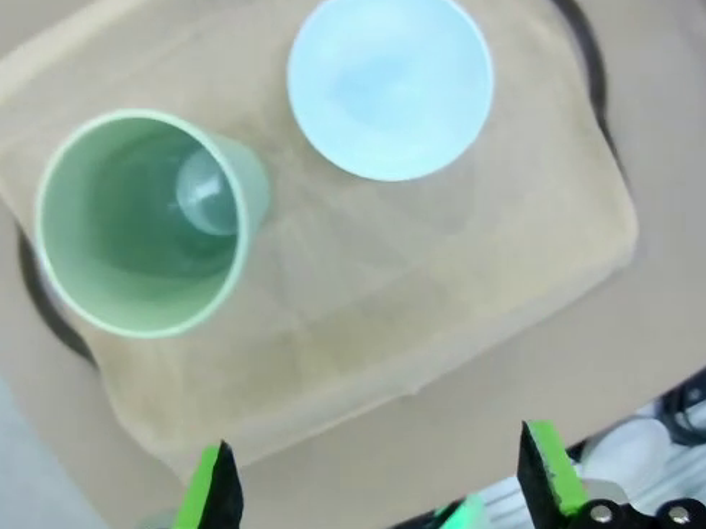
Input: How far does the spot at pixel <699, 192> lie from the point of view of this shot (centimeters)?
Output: 35.6 cm
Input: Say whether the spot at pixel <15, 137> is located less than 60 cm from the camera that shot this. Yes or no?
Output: yes
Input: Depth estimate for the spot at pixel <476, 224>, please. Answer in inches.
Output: 13.5 in
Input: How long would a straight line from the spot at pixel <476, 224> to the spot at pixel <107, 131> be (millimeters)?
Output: 239 mm
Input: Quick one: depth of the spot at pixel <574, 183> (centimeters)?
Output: 33.1 cm
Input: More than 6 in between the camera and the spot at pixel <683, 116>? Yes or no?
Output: yes
